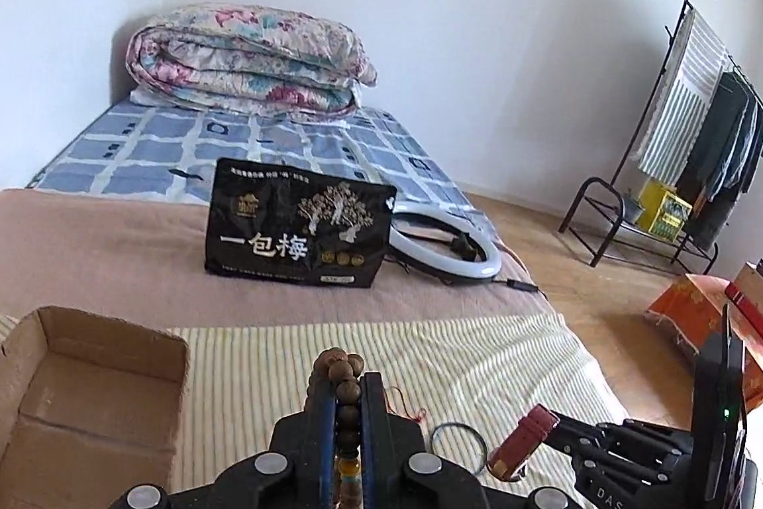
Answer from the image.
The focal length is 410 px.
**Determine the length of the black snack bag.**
23.1 cm

